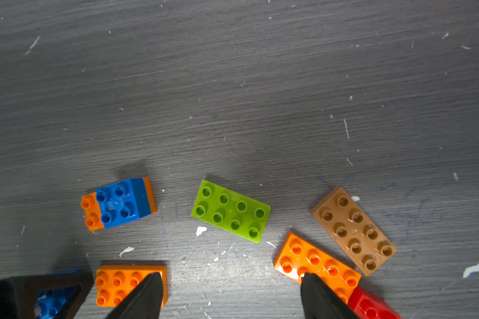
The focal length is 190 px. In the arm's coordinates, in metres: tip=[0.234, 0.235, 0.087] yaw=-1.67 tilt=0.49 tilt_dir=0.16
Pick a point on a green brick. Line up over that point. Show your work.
Green brick: at (230, 211)
Spot straight below the gripper: (249, 239)
Error right in the picture ≈ -0.016 m
Error up in the picture ≈ 0.021 m
Picture right, in the arm's axes = (cos(yaw), sin(yaw)) = (cos(-1.67), sin(-1.67)) = (-0.099, -0.995)
Picture up, in the arm's axes = (-sin(yaw), cos(yaw)) = (0.995, -0.099)
Move = error right * picture right + error up * picture up = -0.016 * (-0.099, -0.995) + 0.021 * (0.995, -0.099) = (0.022, 0.014) m
Goal = tip + move = (0.234, 0.235) + (0.022, 0.014) = (0.256, 0.249) m
Distance to move = sqrt(0.022^2 + 0.014^2) = 0.026 m
Lined up before moving (within 0.02 m)? 0.026 >= 0.02, so no
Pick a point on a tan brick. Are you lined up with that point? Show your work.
Tan brick: at (354, 230)
Spot straight below the gripper: (249, 239)
Error right in the picture ≈ 0.083 m
Error up in the picture ≈ 0.009 m
Picture right, in the arm's axes = (cos(yaw), sin(yaw)) = (cos(-1.67), sin(-1.67)) = (-0.099, -0.995)
Picture up, in the arm's axes = (-sin(yaw), cos(yaw)) = (0.995, -0.099)
Move = error right * picture right + error up * picture up = 0.083 * (-0.099, -0.995) + 0.009 * (0.995, -0.099) = (0.001, -0.083) m
Goal = tip + move = (0.234, 0.235) + (0.001, -0.083) = (0.235, 0.152) m
Distance to move = sqrt(0.001^2 + (-0.083)^2) = 0.083 m
Lined up (within 0.02 m)? 0.083 >= 0.02, so no
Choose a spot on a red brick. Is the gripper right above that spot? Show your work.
Red brick: at (375, 311)
Spot straight below the gripper: (249, 239)
Error right in the picture ≈ 0.094 m
Error up in the picture ≈ -0.044 m
Picture right, in the arm's axes = (cos(yaw), sin(yaw)) = (cos(-1.67), sin(-1.67)) = (-0.099, -0.995)
Picture up, in the arm's axes = (-sin(yaw), cos(yaw)) = (0.995, -0.099)
Move = error right * picture right + error up * picture up = 0.094 * (-0.099, -0.995) + (-0.044) * (0.995, -0.099) = (-0.053, -0.089) m
Goal = tip + move = (0.234, 0.235) + (-0.053, -0.089) = (0.181, 0.146) m
Distance to move = sqrt((-0.053)^2 + (-0.089)^2) = 0.104 m
Lined up (within 0.02 m)? 0.104 >= 0.02, so no
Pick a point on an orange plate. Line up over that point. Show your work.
Orange plate: at (315, 263)
Spot straight below the gripper: (249, 239)
Error right in the picture ≈ 0.054 m
Error up in the picture ≈ -0.016 m
Picture right, in the arm's axes = (cos(yaw), sin(yaw)) = (cos(-1.67), sin(-1.67)) = (-0.099, -0.995)
Picture up, in the arm's axes = (-sin(yaw), cos(yaw)) = (0.995, -0.099)
Move = error right * picture right + error up * picture up = 0.054 * (-0.099, -0.995) + (-0.016) * (0.995, -0.099) = (-0.021, -0.052) m
Goal = tip + move = (0.234, 0.235) + (-0.021, -0.052) = (0.213, 0.183) m
Distance to move = sqrt((-0.021)^2 + (-0.052)^2) = 0.056 m
Lined up before moving (within 0.02 m)? 0.056 >= 0.02, so no
